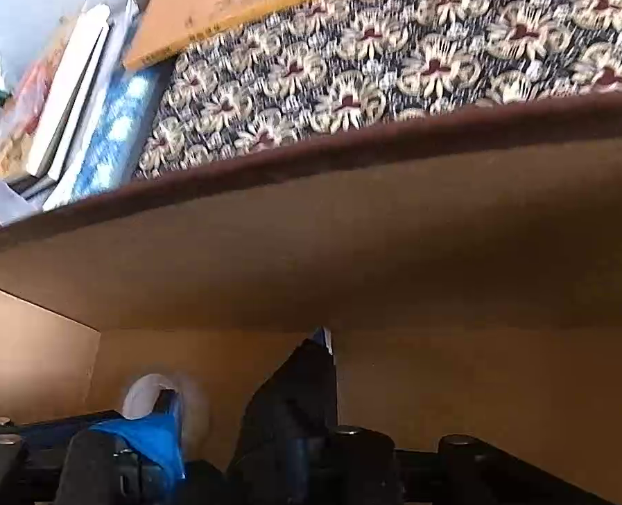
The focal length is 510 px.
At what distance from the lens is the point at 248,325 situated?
0.673 feet

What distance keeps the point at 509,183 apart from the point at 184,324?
16.5cm

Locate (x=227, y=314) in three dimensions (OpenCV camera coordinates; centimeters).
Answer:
(-3.2, 2.4, 19.7)

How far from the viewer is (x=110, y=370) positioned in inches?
9.75

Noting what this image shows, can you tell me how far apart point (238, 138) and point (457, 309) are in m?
0.171

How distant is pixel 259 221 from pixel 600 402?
0.387 feet

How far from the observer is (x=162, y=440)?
98 millimetres

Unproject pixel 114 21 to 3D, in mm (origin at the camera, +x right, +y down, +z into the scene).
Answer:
(-196, -247, 477)

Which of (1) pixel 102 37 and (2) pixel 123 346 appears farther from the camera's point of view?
(1) pixel 102 37

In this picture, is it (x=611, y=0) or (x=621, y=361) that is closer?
(x=621, y=361)

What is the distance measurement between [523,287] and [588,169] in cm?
5.7

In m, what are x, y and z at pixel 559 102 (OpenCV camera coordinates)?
(0.042, -0.025, 0.076)

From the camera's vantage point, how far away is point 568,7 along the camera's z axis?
21.0 centimetres

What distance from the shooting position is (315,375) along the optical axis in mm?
176

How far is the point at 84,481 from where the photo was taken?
0.217 feet

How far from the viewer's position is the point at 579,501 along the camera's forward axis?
65 mm

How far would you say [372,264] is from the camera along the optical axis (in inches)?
5.38

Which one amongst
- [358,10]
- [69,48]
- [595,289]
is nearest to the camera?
[595,289]

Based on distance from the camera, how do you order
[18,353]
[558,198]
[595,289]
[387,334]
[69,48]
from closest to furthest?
[558,198]
[595,289]
[387,334]
[18,353]
[69,48]

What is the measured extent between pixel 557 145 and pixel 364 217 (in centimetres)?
4.8

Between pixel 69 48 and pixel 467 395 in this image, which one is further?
pixel 69 48

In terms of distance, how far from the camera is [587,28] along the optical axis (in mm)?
200

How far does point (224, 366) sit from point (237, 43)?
22.1 centimetres
